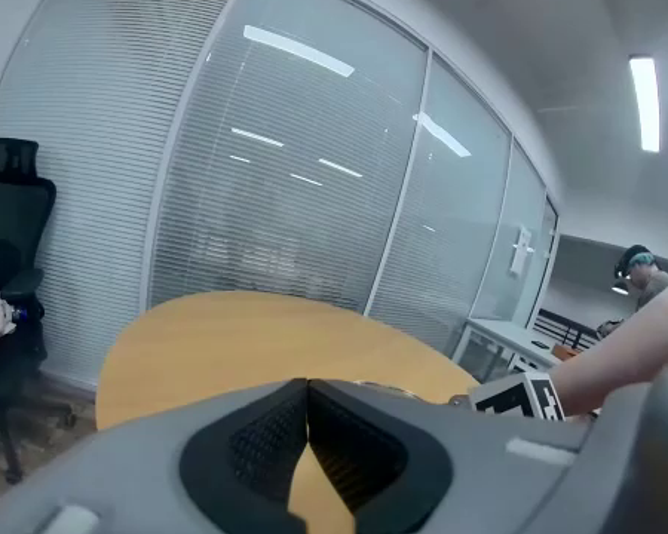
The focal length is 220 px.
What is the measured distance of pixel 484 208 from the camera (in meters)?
1.535

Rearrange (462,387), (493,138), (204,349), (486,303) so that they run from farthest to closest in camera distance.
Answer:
(486,303), (493,138), (462,387), (204,349)

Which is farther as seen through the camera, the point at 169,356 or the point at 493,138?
the point at 493,138

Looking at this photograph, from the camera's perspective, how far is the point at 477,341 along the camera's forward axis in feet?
5.915

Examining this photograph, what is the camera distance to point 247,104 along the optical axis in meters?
0.765

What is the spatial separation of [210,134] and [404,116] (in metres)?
0.988

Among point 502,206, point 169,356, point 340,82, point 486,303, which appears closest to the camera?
point 169,356

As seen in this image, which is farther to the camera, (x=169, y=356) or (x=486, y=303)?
(x=486, y=303)

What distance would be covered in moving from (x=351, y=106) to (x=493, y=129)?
132.3 centimetres

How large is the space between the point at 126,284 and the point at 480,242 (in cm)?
218.6

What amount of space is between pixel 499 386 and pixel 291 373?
380 millimetres

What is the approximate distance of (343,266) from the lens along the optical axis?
112.4 cm

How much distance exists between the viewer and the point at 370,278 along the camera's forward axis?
121.2cm

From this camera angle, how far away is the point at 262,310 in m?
0.721

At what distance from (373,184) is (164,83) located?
1043 mm

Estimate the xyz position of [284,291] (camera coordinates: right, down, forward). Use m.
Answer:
(-0.231, 0.115, 1.021)

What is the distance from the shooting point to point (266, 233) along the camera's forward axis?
928mm

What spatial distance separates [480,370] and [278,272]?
2485 millimetres

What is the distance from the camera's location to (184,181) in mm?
741

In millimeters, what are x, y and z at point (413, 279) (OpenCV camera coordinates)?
(482, 75, 1340)

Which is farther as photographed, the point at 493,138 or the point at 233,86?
the point at 493,138

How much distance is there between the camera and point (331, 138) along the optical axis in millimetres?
952

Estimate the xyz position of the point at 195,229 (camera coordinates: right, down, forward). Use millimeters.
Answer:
(-559, -157, 799)
